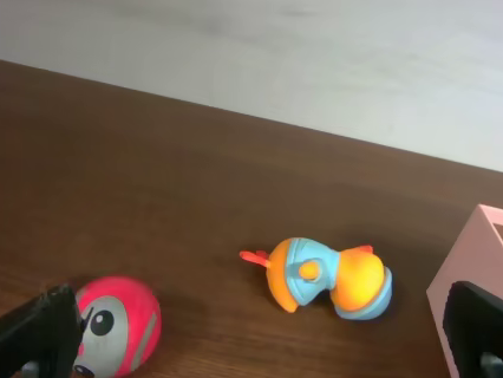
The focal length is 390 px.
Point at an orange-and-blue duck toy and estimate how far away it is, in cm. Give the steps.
Pixel: (308, 268)
Edge pixels: (267, 271), (390, 286)
Apparent size = √((390 − 267)² + (286 − 271)²) = 124 px
Physical size ≈ 9.6 cm
Distance from the camera = focal length × physical size / apparent size = 390 × 9.6 / 124 = 30.2 cm
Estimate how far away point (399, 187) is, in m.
0.51
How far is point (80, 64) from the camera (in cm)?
62.2
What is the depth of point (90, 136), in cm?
48.3
